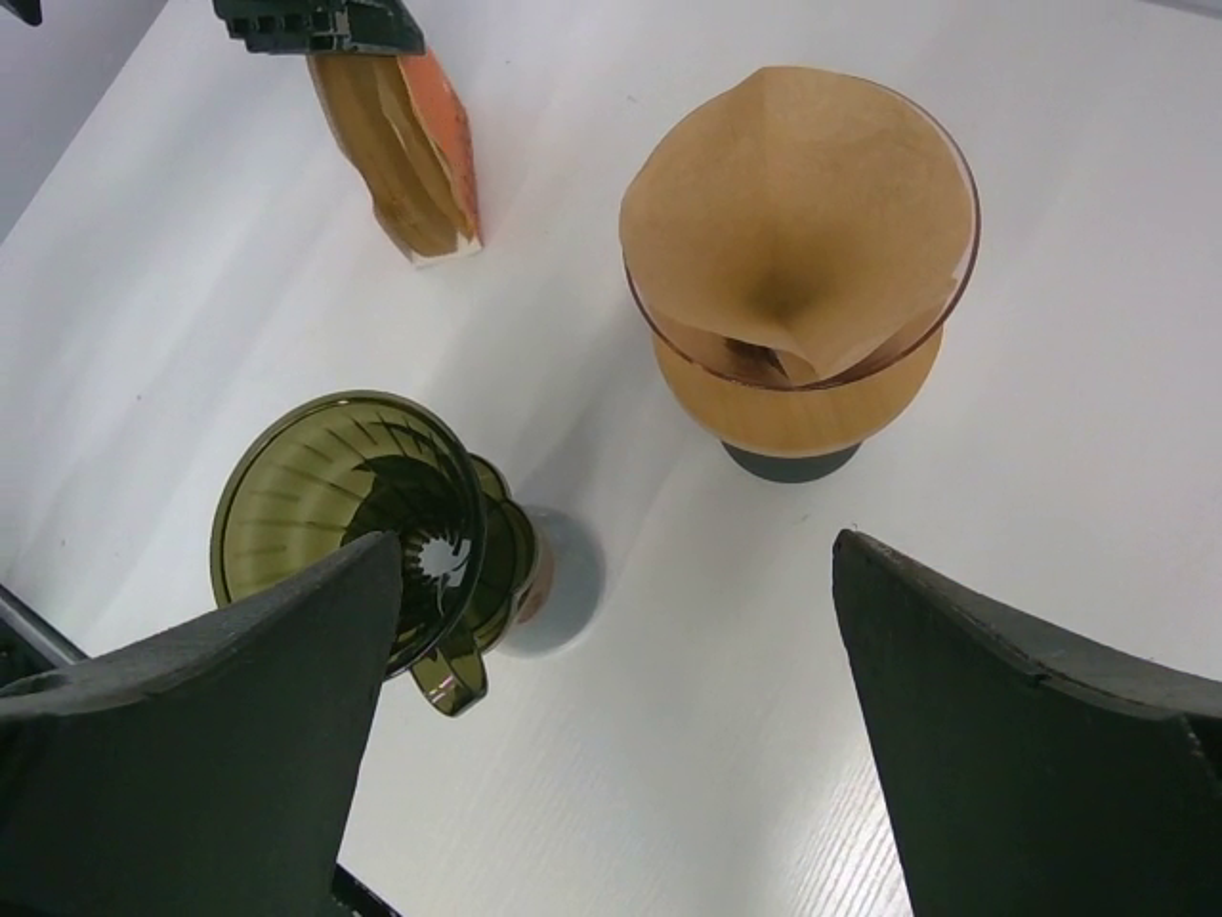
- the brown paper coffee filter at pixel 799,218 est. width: 11.2 cm
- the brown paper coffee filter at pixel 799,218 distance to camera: 28.7 cm
